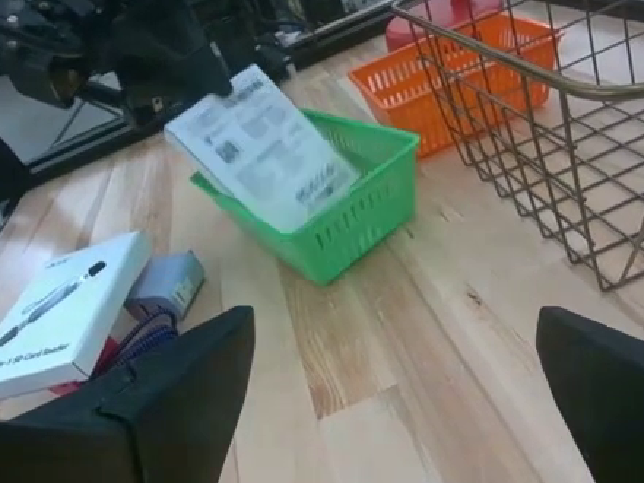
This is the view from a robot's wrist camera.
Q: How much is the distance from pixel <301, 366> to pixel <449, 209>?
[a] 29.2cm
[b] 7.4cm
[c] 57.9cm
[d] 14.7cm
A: [d] 14.7cm
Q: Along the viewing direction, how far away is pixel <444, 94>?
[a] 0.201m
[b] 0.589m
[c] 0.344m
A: [c] 0.344m
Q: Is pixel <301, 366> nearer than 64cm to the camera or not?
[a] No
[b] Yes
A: [b] Yes
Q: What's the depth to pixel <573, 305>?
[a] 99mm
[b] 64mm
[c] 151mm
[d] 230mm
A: [d] 230mm
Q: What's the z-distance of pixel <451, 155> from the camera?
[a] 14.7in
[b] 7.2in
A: [a] 14.7in
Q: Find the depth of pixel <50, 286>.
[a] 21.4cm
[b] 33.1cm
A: [b] 33.1cm
